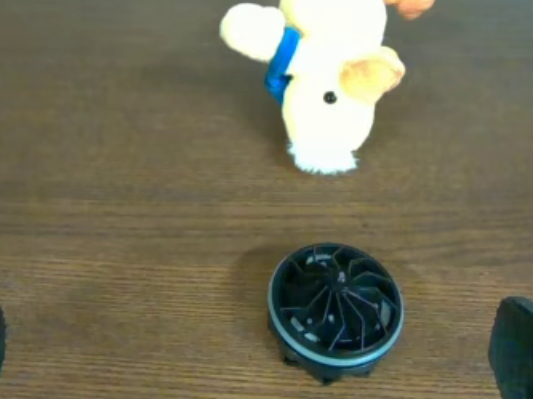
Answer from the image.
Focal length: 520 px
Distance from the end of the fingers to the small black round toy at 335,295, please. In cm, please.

About 11.0 cm from the small black round toy at 335,295.

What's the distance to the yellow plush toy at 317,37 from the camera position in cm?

I'd say 27.5 cm.

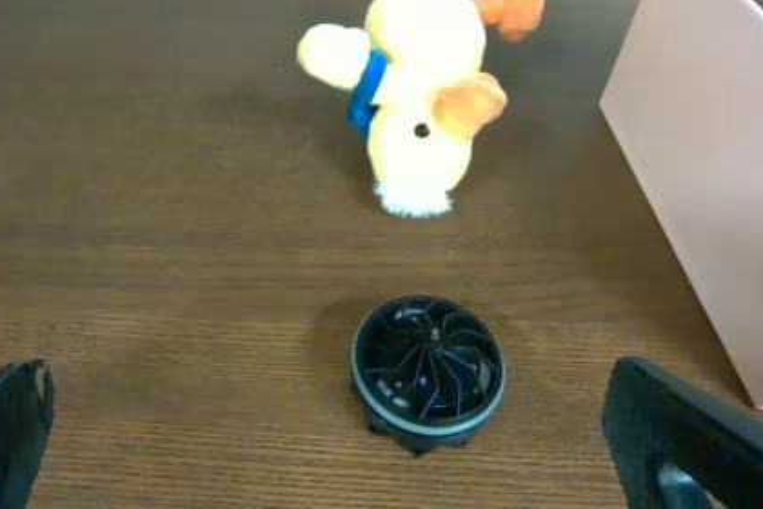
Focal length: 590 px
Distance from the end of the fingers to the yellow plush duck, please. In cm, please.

About 20.2 cm from the yellow plush duck.

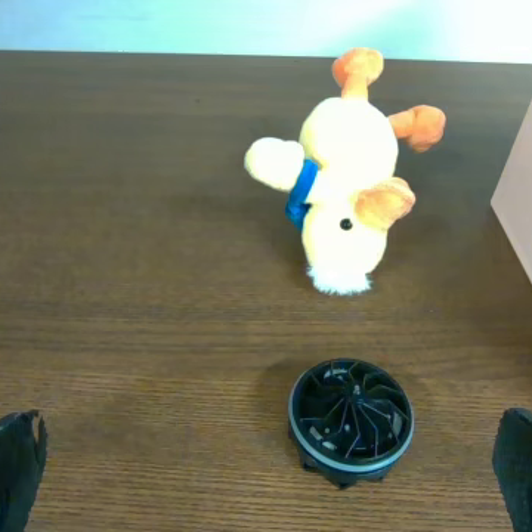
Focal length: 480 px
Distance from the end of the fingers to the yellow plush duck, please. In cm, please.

About 18.7 cm from the yellow plush duck.

